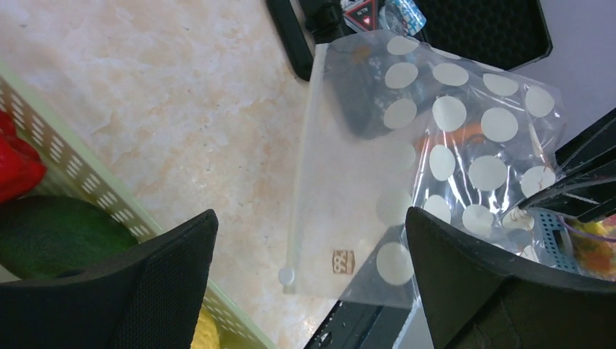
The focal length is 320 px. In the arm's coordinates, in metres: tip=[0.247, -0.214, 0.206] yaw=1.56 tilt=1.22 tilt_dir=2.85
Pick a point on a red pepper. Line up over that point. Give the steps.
Red pepper: at (22, 169)
Going straight down, the gripper lands at: (189, 234)
Error right in the image ≈ -0.120 m
Error up in the image ≈ 0.030 m
Image right, in the arm's axes = (cos(yaw), sin(yaw)) = (cos(1.56), sin(1.56)) = (0.011, 1.000)
Image up, in the arm's axes = (-sin(yaw), cos(yaw)) = (-1.000, 0.011)
Move = error right * image right + error up * image up = -0.120 * (0.011, 1.000) + 0.030 * (-1.000, 0.011) = (-0.031, -0.120) m
Goal = tip + move = (0.247, -0.214) + (-0.031, -0.120) = (0.216, -0.334) m
Distance to move = sqrt((-0.031)^2 + (-0.120)^2) = 0.124 m
Lined up before moving (within 0.02 m)? 0.124 >= 0.02, so no
